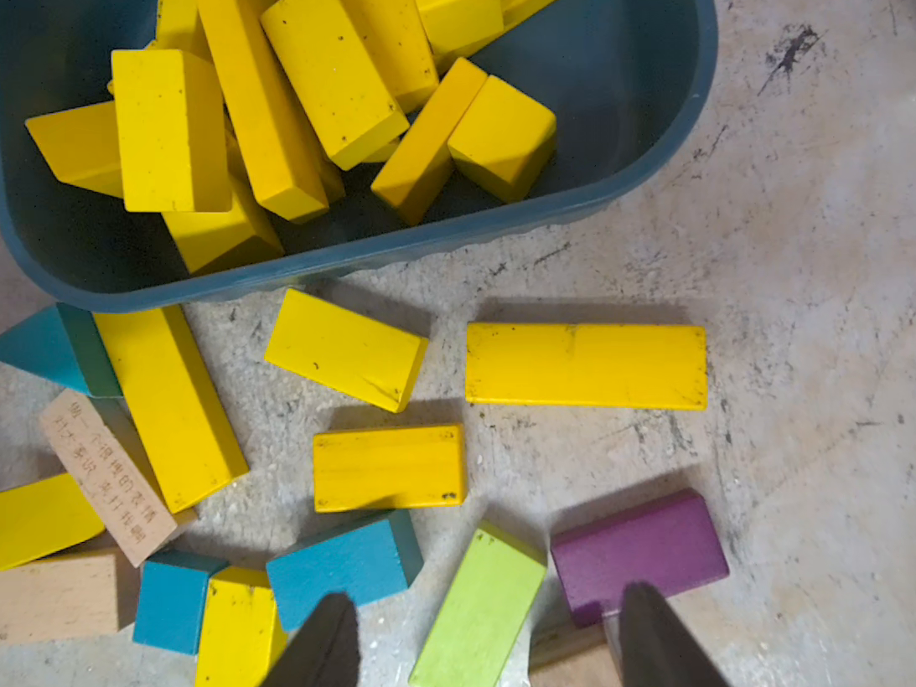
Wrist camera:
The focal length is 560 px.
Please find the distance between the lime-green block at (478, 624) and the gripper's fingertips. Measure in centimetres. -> About 12.8 centimetres
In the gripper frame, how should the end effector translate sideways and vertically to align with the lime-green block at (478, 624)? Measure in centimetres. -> 0.2 centimetres left, 10.2 centimetres down
